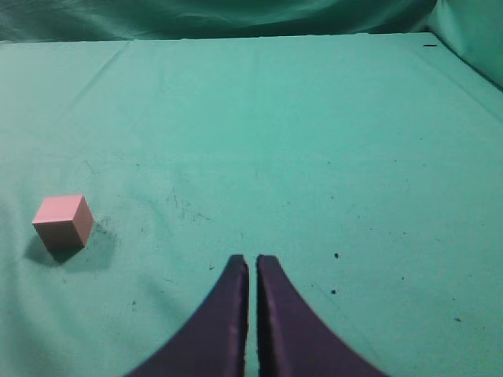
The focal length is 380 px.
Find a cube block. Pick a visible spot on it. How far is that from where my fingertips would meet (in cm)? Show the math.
Where the fingertips would meet: at (249, 255), depth: about 12.1 cm
Cube block: at (64, 222), depth: about 29.4 cm
Ahead = object depth - fingertip depth = 29.4 - 12.1 = 17.3 cm
Right of the fingertips: about -14.2 cm
Down from the fingertips: about 1.1 cm
Distance = sqrt(ahead^2 + right^2 + down^2) = sqrt(17.3^2 + (-14.2)^2 + 1.1^2) = 22.4 cm
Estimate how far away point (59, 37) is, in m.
0.721
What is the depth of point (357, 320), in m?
0.248
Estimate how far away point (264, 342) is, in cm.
9.0
